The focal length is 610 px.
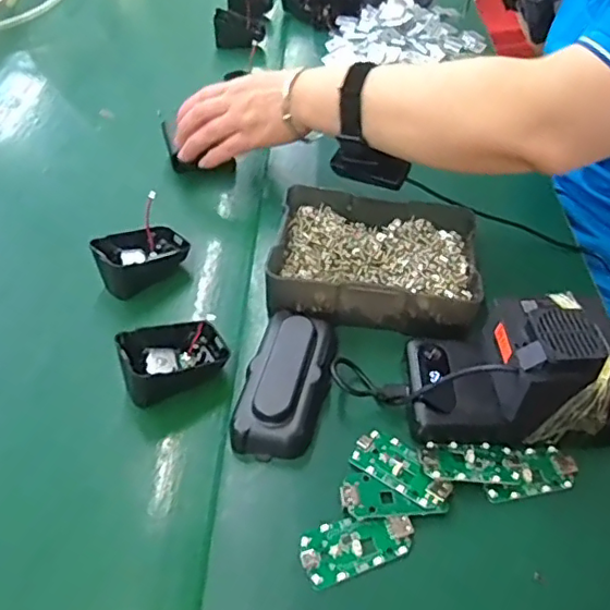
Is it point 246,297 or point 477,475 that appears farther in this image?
point 246,297

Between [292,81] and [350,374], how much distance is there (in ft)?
0.876

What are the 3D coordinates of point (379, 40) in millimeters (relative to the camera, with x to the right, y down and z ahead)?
(101, -352, 784)

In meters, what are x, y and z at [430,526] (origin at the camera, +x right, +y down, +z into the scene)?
(0.076, 0.129, 0.362)

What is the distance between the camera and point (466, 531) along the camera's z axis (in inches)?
14.27

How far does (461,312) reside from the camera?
44.2cm

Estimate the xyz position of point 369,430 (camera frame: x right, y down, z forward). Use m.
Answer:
(0.045, 0.082, 0.405)

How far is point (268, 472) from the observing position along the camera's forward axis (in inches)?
15.21

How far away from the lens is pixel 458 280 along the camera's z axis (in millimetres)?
466

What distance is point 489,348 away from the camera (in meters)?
0.409

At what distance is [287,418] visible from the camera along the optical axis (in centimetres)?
38.7

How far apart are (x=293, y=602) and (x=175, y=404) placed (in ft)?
0.508

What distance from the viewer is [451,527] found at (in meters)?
0.363

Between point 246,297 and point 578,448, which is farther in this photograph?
point 246,297

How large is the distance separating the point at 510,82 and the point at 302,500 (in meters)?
0.327

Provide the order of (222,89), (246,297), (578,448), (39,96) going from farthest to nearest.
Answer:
(39,96), (222,89), (246,297), (578,448)

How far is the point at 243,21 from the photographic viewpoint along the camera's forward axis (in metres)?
0.811

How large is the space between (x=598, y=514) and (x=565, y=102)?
281 mm

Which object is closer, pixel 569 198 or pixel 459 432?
pixel 459 432

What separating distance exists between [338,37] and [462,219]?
0.420m

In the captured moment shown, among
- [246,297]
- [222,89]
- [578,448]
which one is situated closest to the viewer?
[578,448]

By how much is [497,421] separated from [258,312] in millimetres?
193

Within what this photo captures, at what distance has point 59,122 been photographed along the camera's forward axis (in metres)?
0.671
